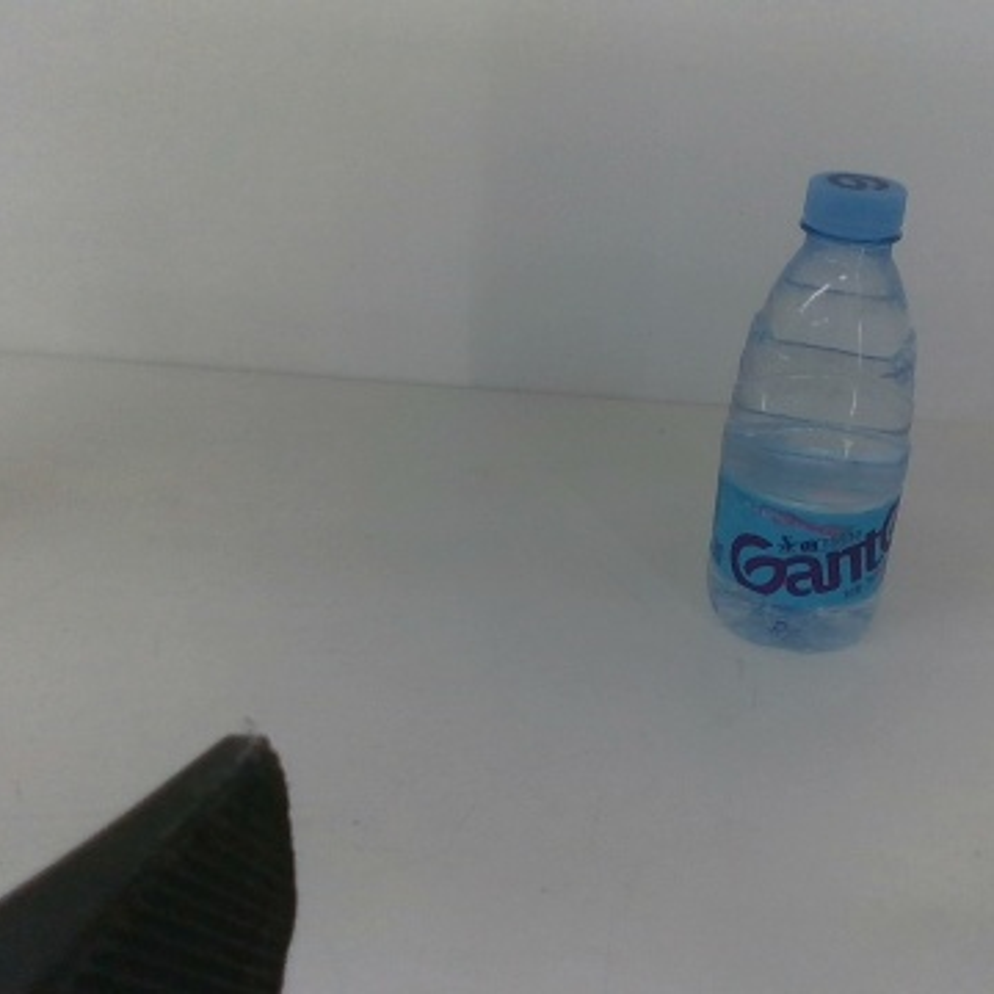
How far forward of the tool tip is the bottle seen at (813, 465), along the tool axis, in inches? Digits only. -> 11.5
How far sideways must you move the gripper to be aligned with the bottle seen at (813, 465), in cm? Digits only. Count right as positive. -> 6.2
